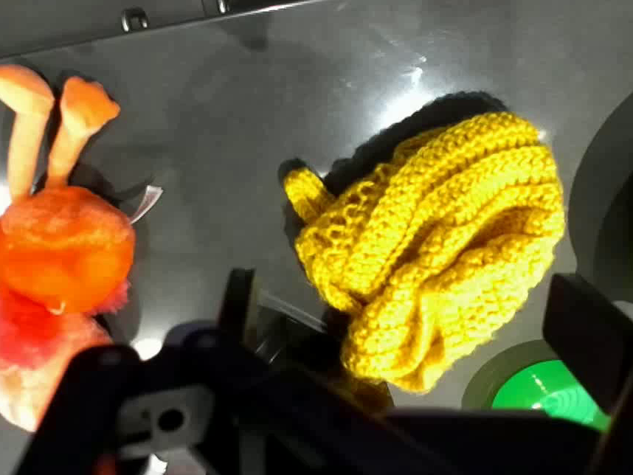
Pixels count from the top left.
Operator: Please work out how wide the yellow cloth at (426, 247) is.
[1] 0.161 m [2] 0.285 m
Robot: 1
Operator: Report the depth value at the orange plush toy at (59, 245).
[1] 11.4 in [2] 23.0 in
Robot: 1
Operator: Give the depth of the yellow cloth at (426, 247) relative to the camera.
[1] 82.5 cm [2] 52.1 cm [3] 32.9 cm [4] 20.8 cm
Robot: 3
